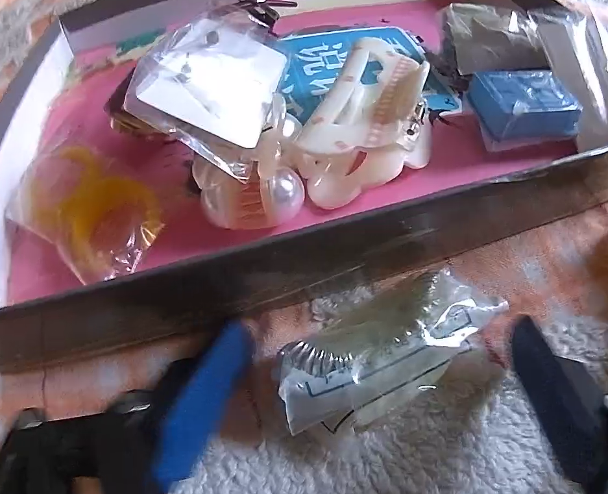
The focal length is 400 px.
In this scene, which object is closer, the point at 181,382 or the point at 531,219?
the point at 181,382

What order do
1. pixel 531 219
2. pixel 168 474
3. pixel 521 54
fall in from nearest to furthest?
pixel 168 474 → pixel 531 219 → pixel 521 54

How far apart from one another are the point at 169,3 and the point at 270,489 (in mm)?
275

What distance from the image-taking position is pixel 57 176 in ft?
0.47

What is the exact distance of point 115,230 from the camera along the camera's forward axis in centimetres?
13.3

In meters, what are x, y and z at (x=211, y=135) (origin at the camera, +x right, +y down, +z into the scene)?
(-0.027, -0.030, 0.108)

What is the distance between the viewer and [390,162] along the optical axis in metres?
0.12

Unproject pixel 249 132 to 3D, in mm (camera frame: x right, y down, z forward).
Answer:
(-17, -33, 114)

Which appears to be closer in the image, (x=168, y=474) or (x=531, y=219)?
(x=168, y=474)

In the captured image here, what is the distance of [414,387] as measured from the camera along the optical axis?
0.10m

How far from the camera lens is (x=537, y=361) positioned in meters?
0.08

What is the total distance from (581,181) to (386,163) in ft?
0.22

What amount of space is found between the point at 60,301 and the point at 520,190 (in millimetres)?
129

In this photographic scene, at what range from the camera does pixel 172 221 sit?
5.54 inches

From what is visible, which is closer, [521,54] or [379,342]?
[379,342]

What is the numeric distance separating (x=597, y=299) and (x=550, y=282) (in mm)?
21

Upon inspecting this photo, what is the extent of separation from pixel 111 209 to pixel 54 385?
67mm

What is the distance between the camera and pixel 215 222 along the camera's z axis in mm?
129

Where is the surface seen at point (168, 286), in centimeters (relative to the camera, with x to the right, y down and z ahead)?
(-3.4, 1.0, 9.6)

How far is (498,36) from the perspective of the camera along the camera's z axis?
150 mm

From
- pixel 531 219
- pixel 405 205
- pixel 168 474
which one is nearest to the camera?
pixel 168 474

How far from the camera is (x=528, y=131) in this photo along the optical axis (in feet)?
0.43

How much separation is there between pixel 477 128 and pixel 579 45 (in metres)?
0.07
